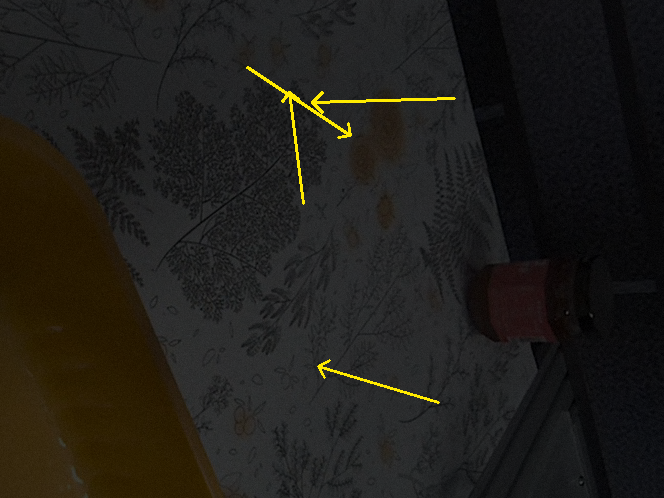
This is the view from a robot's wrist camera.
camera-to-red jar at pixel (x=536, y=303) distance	53.9cm
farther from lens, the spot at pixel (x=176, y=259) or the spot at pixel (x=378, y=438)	the spot at pixel (x=378, y=438)
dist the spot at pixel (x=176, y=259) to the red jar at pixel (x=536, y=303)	30.4cm
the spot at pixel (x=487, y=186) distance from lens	62.3cm
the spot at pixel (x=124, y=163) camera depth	29.9cm
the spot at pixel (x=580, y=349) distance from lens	73.1cm
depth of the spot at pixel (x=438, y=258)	54.1cm
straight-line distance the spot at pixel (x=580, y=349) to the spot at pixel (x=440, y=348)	25.0cm
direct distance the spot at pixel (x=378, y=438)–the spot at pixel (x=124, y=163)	24.7cm
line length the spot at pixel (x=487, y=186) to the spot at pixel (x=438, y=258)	11.0cm
